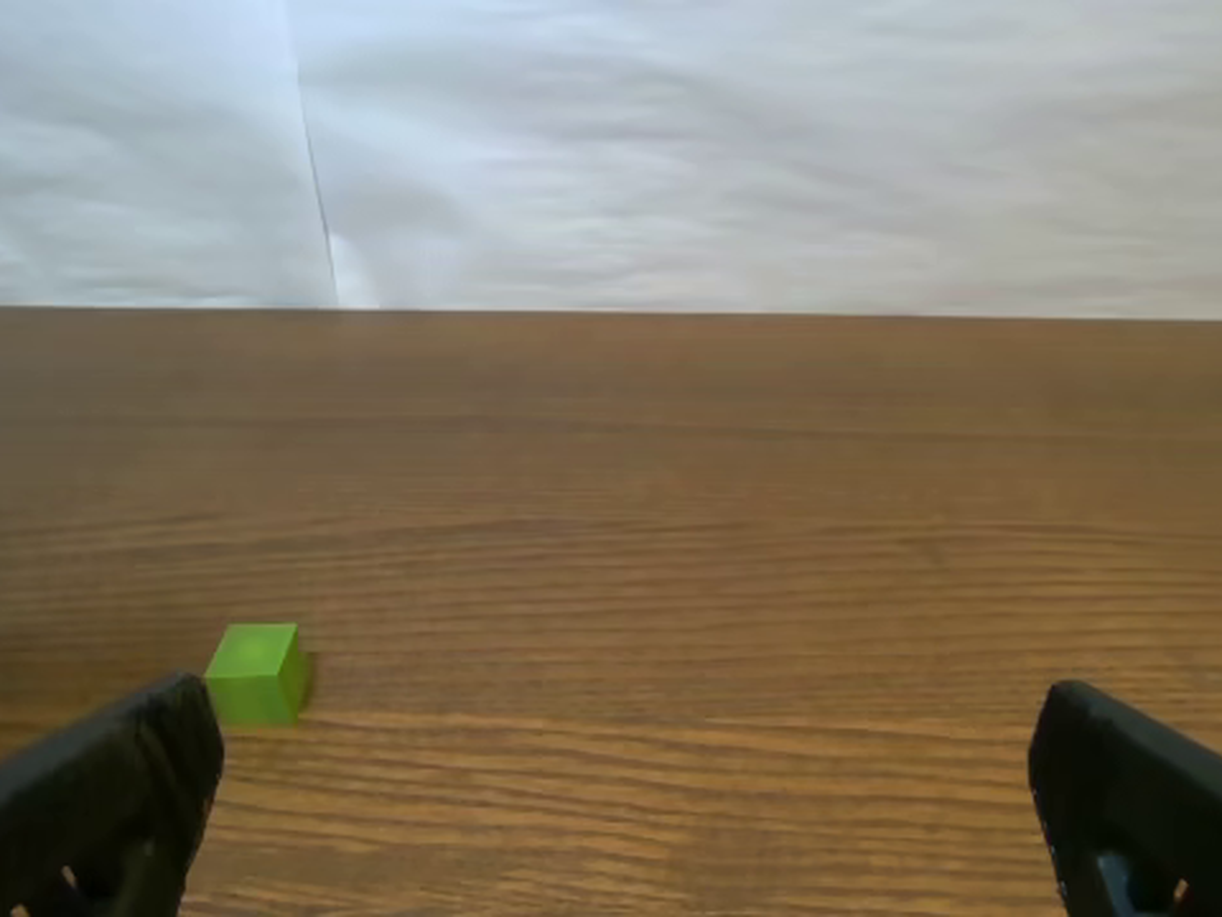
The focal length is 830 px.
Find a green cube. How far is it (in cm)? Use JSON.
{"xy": [258, 673], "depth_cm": 29.2}
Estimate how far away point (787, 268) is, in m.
0.601
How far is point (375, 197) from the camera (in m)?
0.582
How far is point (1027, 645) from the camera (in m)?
0.340
